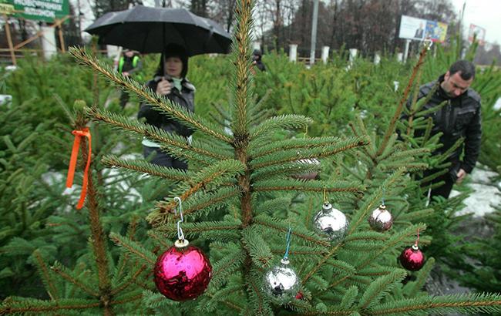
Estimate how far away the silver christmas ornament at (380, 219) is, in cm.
166.0
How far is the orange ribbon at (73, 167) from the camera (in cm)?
108.4
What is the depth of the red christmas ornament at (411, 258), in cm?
176.0
